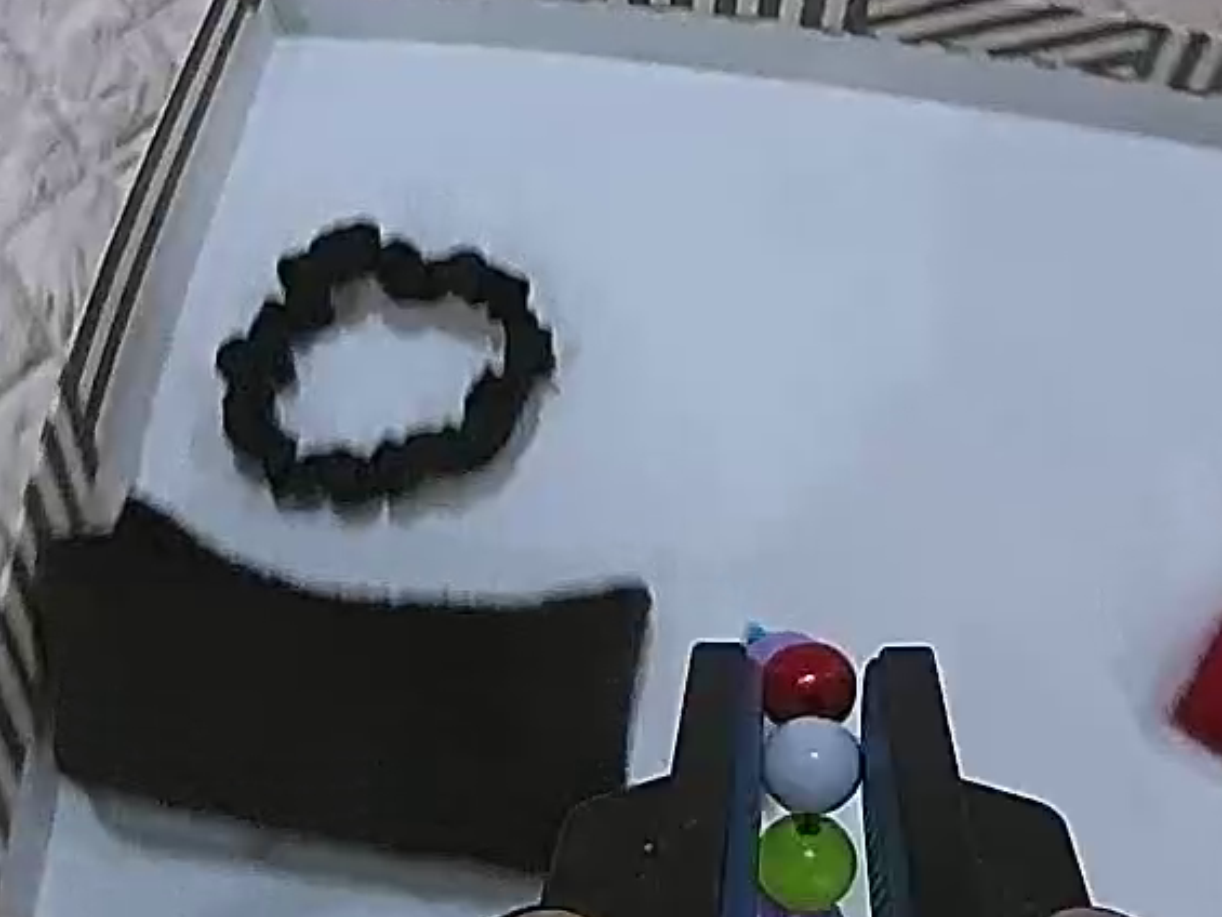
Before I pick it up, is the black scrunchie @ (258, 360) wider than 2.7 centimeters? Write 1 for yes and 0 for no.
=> 1
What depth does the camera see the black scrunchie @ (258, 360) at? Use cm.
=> 25.6 centimeters.
